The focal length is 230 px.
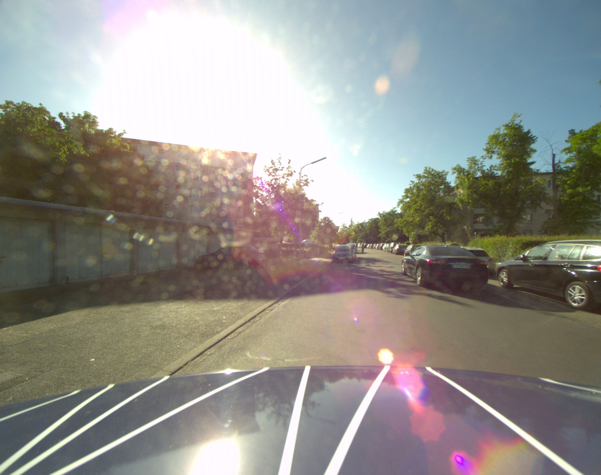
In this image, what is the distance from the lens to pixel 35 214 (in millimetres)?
7910

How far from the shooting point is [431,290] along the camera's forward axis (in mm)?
6555

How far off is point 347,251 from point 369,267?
14.5 feet

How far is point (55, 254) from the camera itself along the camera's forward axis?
8.38 m

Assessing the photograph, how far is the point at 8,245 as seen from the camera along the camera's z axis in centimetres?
743

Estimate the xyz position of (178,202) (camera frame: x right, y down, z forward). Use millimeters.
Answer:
(-18551, -5266, 36696)

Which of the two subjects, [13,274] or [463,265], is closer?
[463,265]

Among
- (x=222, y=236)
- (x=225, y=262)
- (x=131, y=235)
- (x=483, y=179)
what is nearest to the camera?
(x=131, y=235)

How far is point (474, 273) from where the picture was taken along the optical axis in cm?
572

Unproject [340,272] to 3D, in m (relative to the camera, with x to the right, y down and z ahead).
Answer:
(2.33, 2.08, 13.46)

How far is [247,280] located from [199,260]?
5.41 m

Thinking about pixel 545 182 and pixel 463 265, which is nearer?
pixel 463 265

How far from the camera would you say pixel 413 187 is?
47.3m

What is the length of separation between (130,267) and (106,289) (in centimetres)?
260

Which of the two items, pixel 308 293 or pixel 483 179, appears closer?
pixel 308 293

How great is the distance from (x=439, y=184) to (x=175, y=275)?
46734 mm

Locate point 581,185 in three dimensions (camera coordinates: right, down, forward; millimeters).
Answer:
(30028, -5520, 24354)

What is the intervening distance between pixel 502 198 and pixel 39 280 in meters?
45.1

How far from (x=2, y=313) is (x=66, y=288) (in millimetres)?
3028

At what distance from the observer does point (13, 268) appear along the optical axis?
7499 millimetres

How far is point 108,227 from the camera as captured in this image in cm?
1019

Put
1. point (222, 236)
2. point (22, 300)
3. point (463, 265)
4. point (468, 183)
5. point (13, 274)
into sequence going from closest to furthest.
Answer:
point (463, 265) → point (22, 300) → point (13, 274) → point (222, 236) → point (468, 183)

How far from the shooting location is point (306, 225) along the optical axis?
120 ft
